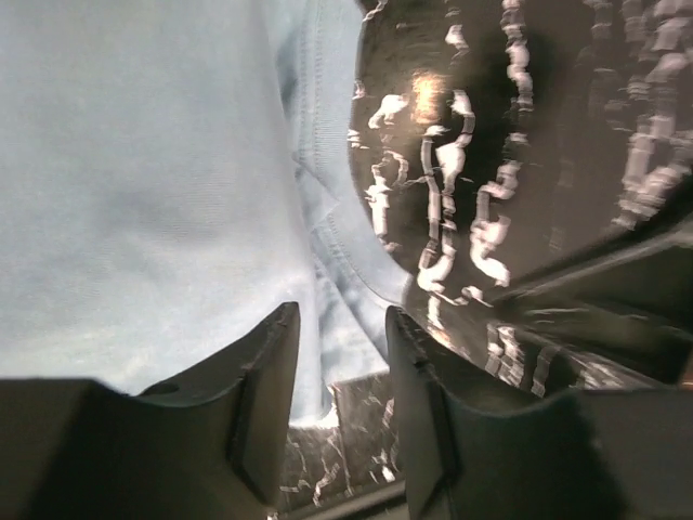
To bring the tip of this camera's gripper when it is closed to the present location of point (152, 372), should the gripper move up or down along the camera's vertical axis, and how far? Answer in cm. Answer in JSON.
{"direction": "down", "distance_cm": 4.1}

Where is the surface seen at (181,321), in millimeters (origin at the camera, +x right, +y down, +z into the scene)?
(-90, 31, 227)

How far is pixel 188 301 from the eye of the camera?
22.5 cm

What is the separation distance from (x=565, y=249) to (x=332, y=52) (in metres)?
0.210

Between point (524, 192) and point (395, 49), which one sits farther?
point (524, 192)

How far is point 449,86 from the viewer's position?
0.227 meters

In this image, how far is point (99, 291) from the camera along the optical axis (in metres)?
0.210

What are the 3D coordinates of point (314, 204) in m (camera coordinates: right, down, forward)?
(-0.018, -0.033, 0.230)

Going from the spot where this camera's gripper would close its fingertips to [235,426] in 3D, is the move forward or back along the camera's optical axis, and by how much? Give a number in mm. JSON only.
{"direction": "back", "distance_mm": 78}

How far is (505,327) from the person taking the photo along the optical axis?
0.314m

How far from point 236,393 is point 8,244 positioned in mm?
180

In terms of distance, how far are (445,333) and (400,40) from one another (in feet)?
0.617

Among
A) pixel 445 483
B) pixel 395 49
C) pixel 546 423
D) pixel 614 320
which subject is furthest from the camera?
pixel 395 49

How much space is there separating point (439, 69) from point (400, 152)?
47 millimetres

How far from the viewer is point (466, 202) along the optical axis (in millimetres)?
259

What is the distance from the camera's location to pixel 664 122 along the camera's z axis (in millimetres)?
280

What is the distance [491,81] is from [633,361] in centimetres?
15.8

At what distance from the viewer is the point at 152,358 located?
23.0 centimetres

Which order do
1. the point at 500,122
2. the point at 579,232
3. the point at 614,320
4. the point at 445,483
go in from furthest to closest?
the point at 579,232 → the point at 500,122 → the point at 614,320 → the point at 445,483

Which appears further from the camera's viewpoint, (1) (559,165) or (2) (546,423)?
(1) (559,165)

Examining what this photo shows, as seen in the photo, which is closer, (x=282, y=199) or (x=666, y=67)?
(x=282, y=199)

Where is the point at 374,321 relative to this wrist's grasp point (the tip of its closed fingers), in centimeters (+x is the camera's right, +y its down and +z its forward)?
(1.9, 1.8, 12.6)

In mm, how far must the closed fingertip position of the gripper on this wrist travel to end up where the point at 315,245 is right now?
98

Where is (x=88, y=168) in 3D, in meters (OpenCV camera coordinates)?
(-0.117, -0.043, 0.188)

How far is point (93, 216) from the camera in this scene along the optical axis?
0.195 meters

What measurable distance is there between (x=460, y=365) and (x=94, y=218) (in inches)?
7.14

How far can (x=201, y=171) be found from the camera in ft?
0.658
